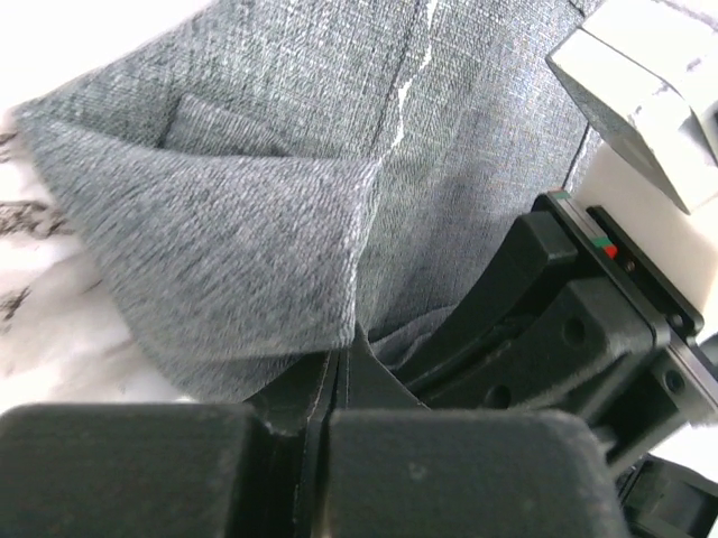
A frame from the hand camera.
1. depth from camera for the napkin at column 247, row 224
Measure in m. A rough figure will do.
Somewhere near 0.10 m.
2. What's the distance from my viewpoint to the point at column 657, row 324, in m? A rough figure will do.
Close to 0.11 m.
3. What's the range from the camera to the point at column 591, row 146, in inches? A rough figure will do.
The camera is 10 in from the point at column 591, row 146.
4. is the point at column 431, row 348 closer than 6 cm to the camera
no
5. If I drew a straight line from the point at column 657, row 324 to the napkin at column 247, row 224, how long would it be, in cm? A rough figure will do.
10 cm
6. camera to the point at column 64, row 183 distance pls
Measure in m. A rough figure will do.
Looks like 0.09 m.
